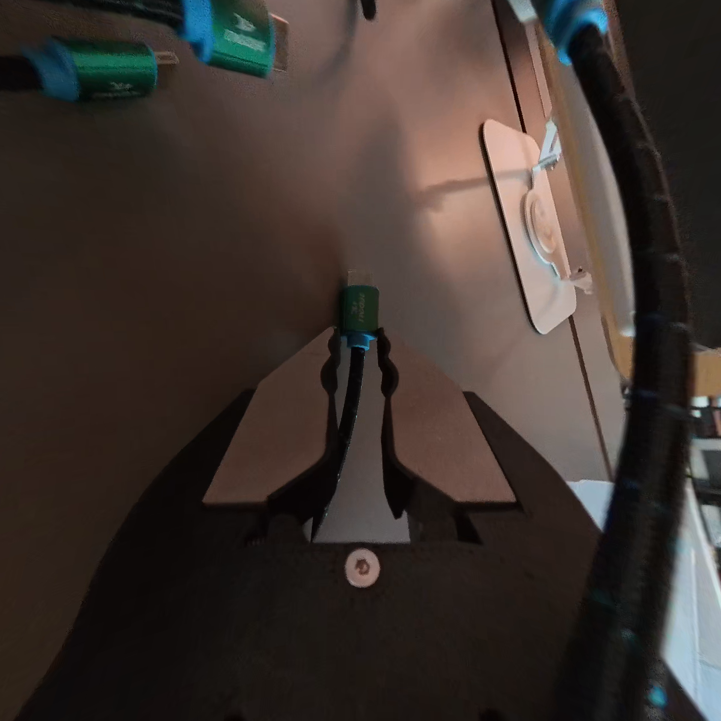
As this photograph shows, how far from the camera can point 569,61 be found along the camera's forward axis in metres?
0.075

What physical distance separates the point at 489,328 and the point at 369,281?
0.469 ft

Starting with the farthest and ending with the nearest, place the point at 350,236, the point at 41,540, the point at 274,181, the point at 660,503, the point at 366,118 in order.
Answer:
the point at 366,118, the point at 350,236, the point at 274,181, the point at 41,540, the point at 660,503

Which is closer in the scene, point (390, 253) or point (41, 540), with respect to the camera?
point (41, 540)

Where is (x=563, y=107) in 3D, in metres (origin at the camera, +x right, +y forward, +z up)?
(0.143, 0.212, 0.177)

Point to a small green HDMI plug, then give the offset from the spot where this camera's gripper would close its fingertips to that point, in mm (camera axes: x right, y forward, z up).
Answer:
(359,308), offset (0, -3, 12)

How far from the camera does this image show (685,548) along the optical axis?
0.488ft

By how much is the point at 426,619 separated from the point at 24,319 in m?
0.125

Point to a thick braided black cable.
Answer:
(643,351)

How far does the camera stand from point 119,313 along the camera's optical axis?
101mm

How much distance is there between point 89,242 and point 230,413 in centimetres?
7.5

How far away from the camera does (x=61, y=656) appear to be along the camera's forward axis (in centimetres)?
4.4

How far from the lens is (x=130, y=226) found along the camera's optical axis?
4.17 inches

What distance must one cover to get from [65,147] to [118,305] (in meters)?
0.052

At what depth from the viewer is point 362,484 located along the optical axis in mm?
155

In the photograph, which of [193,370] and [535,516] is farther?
[193,370]

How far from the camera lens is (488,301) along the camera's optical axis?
264 millimetres

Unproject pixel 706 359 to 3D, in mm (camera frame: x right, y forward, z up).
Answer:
(249, 218, 0)

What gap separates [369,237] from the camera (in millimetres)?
181

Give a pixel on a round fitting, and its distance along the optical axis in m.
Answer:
(530, 218), 0.329 m
